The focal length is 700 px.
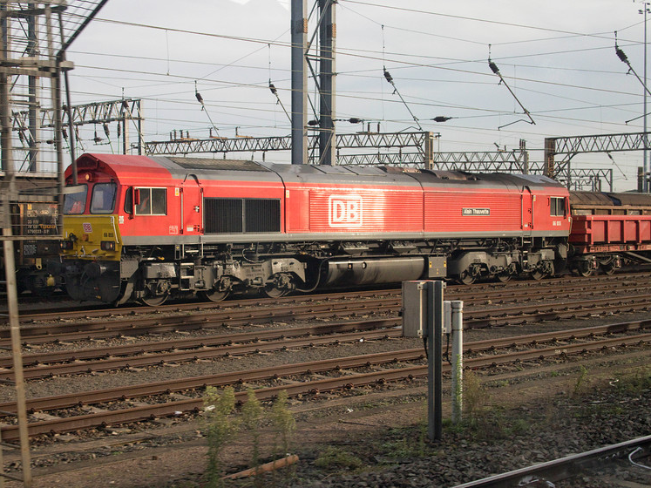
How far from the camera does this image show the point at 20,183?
534 cm

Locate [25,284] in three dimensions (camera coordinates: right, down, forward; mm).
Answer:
(-8701, 1176, 20043)

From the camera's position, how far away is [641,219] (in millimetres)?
29196

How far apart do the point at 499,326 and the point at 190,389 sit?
7.96m

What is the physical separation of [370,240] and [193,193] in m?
6.02

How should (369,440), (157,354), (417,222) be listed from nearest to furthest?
(369,440), (157,354), (417,222)

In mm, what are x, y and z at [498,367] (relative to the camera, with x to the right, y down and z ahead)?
(2870, 2051, 11621)

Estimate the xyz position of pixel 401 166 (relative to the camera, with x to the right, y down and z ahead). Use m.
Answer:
(2.58, -2.63, 23.72)

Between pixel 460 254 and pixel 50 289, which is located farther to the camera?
pixel 460 254

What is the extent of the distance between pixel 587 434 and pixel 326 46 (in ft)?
80.7

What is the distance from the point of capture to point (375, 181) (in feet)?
68.1

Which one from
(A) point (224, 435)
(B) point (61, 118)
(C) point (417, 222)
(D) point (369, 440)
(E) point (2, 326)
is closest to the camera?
(B) point (61, 118)

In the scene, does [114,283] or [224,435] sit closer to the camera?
[224,435]

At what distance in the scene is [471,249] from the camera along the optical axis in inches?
916

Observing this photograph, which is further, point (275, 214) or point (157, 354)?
point (275, 214)

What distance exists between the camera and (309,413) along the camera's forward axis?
29.0 feet

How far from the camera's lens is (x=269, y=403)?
9.24 metres

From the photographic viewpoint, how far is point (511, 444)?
7127 millimetres

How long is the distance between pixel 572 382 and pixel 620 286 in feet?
47.0

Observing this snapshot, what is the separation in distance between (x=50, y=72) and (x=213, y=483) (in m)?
3.42

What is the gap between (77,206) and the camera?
16962 mm

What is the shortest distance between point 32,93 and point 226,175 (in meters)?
12.5

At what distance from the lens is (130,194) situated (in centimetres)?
1613
